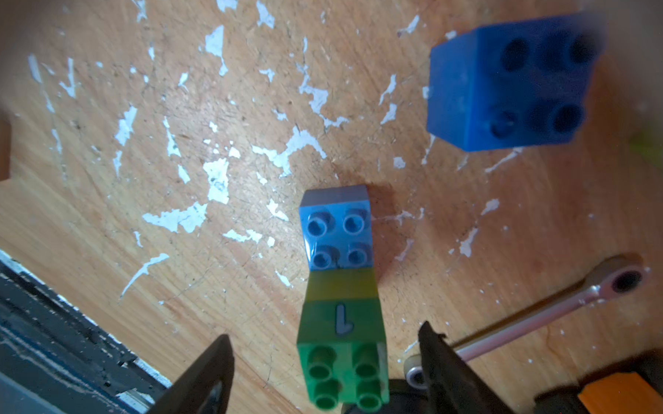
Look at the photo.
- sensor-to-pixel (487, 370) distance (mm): 168
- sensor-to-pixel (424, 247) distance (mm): 135
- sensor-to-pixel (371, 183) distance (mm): 123
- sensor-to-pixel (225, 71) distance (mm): 107
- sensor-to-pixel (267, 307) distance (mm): 157
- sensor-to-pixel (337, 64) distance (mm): 104
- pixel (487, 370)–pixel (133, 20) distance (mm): 264
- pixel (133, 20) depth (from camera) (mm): 102
